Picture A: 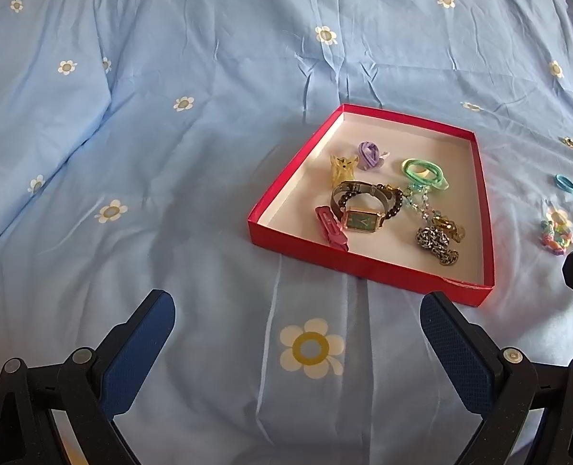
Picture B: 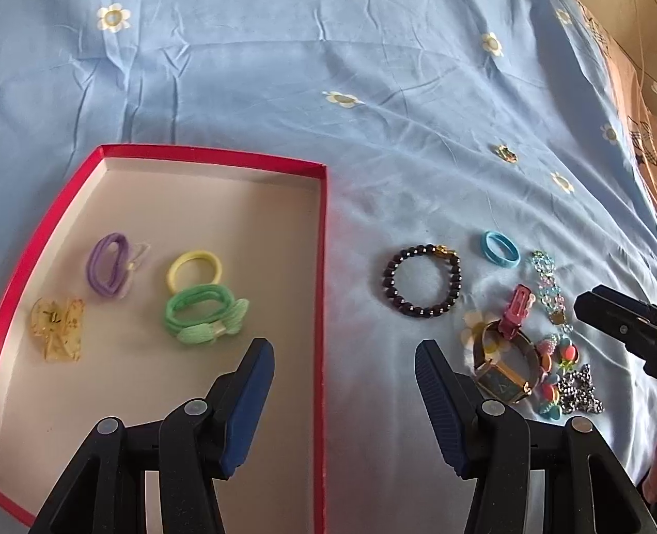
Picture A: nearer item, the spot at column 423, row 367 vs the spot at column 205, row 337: spot at column 423, row 367
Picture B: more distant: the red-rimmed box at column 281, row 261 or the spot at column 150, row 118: spot at column 150, row 118
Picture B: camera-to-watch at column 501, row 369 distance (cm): 17.1
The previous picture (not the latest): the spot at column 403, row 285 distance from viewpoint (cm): 21.7
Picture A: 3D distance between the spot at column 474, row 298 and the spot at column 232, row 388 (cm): 19.2
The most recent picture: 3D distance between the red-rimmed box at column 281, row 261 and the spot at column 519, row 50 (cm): 62.4
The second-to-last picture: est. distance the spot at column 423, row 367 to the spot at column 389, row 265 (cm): 8.0
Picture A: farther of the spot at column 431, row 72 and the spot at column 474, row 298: spot at column 431, row 72
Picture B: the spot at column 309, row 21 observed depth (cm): 34.5
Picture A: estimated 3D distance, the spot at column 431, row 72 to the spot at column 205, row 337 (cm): 62.2
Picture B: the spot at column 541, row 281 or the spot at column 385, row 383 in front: spot at column 385, row 383
